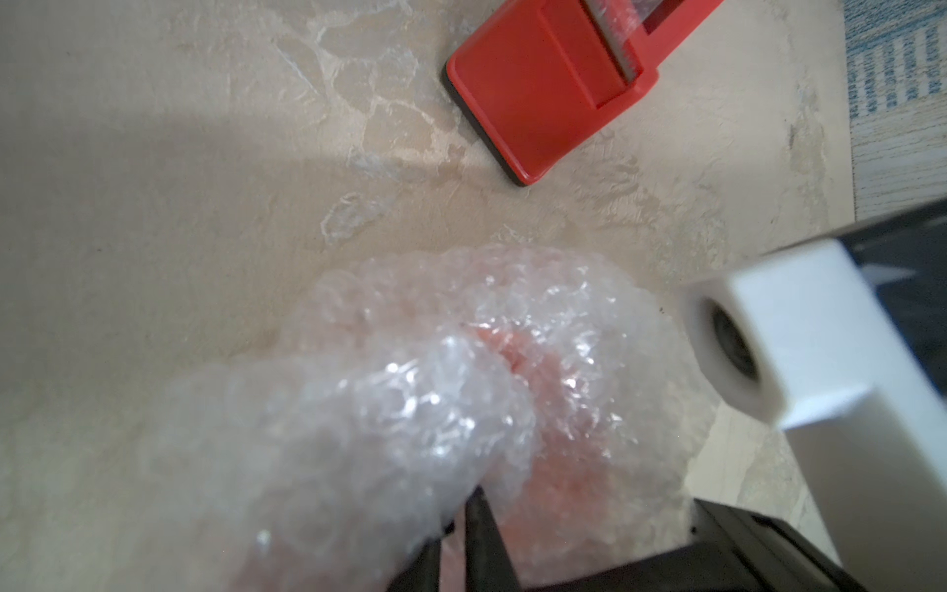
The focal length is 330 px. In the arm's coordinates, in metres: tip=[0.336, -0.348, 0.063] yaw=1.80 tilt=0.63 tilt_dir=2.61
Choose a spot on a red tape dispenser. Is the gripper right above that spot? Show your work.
Red tape dispenser: at (557, 64)
Going straight down, the gripper lands at: (410, 417)
Offset right in the picture ≈ 0.041 m
Offset up in the picture ≈ 0.121 m
Picture right, in the arm's axes = (cos(yaw), sin(yaw)) = (cos(1.80), sin(1.80)) = (-0.227, 0.974)
Picture up, in the arm's axes = (-sin(yaw), cos(yaw)) = (-0.974, -0.227)
Move = offset right · picture right + offset up · picture up = 0.041 · (-0.227, 0.974) + 0.121 · (-0.974, -0.227) = (-0.127, 0.012) m
Goal = tip + move = (0.336, -0.348) + (-0.127, 0.012) = (0.209, -0.336) m
Distance to move = √((-0.127)² + 0.012²) = 0.128 m
Lined up (within 0.02 m)? 0.128 ≥ 0.02, so no
